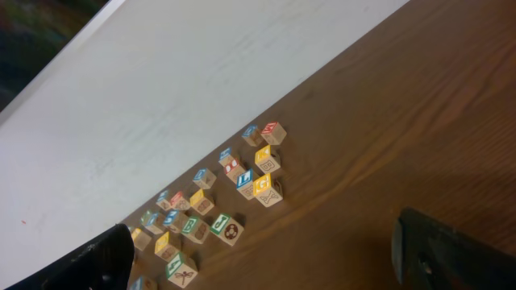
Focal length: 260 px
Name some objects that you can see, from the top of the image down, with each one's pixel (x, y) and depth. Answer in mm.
- wooden alphabet block: [273, 133], 460 mm
- wooden alphabet block: [251, 134], 507 mm
- wooden alphabet block: [227, 155], 503 mm
- wooden alphabet block: [266, 159], 411 mm
- wooden alphabet block: [234, 169], 451 mm
- wooden alphabet block: [204, 178], 515 mm
- wooden alphabet block: [244, 184], 393 mm
- wooden alphabet block: [268, 191], 353 mm
- wooden alphabet block: [163, 200], 561 mm
- wooden alphabet block: [179, 201], 508 mm
- wooden alphabet block: [202, 204], 454 mm
- wooden alphabet block: [175, 221], 459 mm
- wooden alphabet block: [154, 225], 508 mm
- wooden alphabet block: [226, 228], 361 mm
- wooden alphabet block: [195, 229], 405 mm
- wooden alphabet block: [166, 246], 410 mm
- wooden alphabet block: [181, 270], 357 mm

